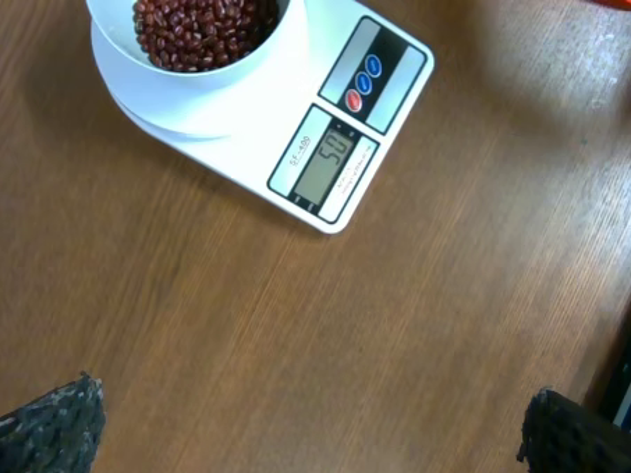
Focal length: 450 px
end effector tip to the scale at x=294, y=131 distance	24.7 cm
the display lateral offset relative to the gripper	Right by 0.7 cm
alignment offset from the tool axis to the bowl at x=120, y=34	Left by 12.0 cm; up by 7.1 cm
